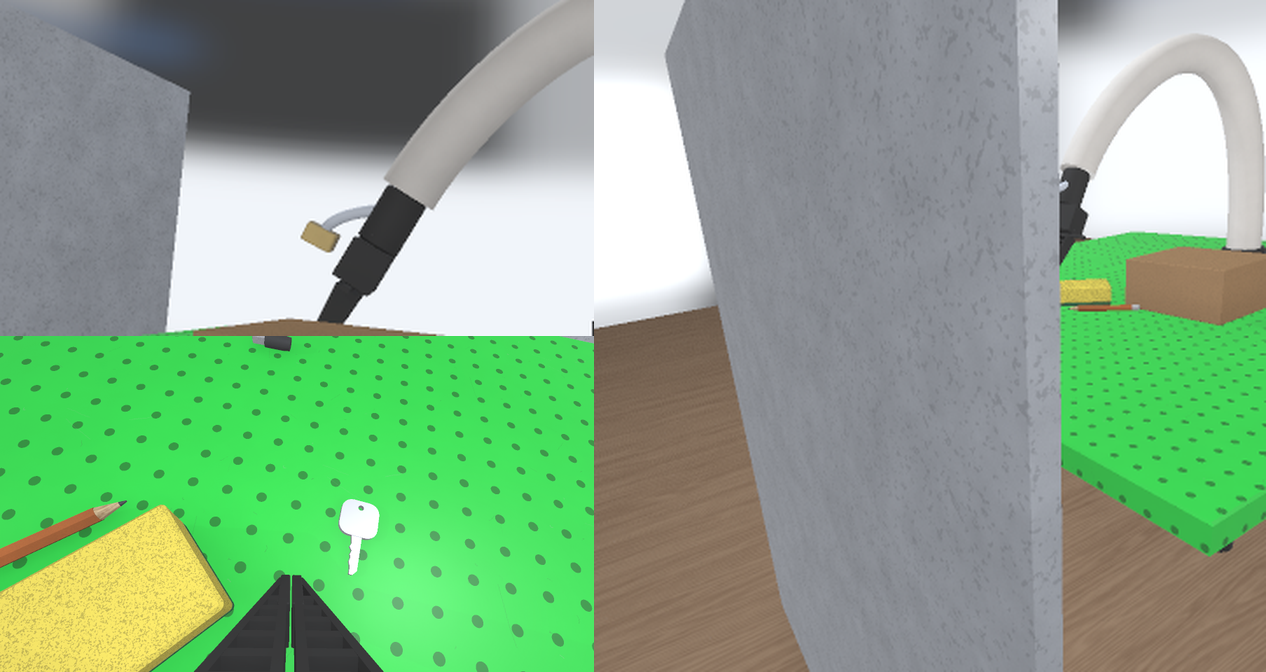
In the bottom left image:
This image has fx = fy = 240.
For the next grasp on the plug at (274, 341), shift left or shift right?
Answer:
Left.
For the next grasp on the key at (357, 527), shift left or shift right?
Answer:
Right.
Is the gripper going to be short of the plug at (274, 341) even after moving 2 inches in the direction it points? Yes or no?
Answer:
Yes.
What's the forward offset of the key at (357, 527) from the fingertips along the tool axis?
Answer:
0.024 metres.
